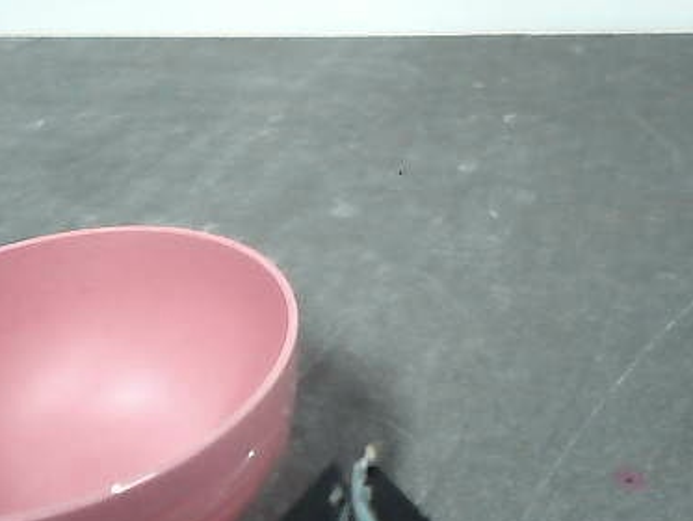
**Please tell me the depth of the surface at (x=327, y=175) as seen from the camera. Roughly is fine. Reply in plain English.**
Somewhere near 52 cm.

**Please tell me the depth of the surface at (x=617, y=482) as seen from the camera. Roughly is fine. Reply in plain English.**
Somewhere near 28 cm.

**Please tell me the depth of the surface at (x=264, y=203) as seen from the camera. Roughly is fine. Reply in plain English.**
Somewhere near 50 cm.

**Please tell me the depth of the surface at (x=463, y=97) as seen from the camera. Roughly is fine. Reply in plain English.**
Somewhere near 62 cm.

**Please tell me the depth of the surface at (x=571, y=86) as seen from the camera. Roughly is fine. Reply in plain English.**
Somewhere near 63 cm.

